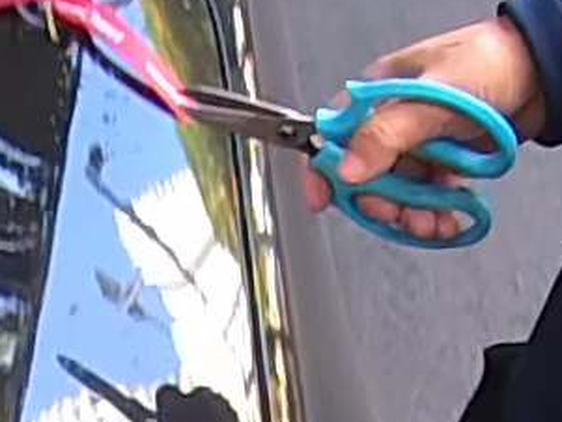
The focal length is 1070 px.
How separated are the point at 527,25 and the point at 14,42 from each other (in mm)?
354

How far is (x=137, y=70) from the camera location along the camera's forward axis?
711 millimetres

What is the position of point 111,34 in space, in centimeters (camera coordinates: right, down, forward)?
(-11.1, -11.5, 70.9)

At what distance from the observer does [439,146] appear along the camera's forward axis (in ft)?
1.62

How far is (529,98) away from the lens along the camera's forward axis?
49.6 centimetres

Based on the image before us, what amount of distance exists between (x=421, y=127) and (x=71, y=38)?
1.018 feet

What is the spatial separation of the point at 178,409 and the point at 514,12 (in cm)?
39.0

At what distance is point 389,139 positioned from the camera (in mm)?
477

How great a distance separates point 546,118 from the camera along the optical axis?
51.6 cm

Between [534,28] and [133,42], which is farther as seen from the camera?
[133,42]

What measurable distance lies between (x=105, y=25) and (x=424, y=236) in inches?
11.77

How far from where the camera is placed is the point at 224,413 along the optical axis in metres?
0.78

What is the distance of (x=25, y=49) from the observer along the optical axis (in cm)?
69.9

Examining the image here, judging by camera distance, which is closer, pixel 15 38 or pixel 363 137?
pixel 363 137

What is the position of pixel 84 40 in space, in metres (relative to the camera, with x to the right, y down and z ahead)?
(-0.126, -0.111, 0.704)

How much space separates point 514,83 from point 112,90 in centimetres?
29.5

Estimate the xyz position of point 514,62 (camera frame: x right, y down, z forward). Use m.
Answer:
(0.108, -0.069, 0.487)

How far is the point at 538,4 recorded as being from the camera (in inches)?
19.40

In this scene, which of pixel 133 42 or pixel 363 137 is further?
pixel 133 42

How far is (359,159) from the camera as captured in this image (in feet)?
1.57
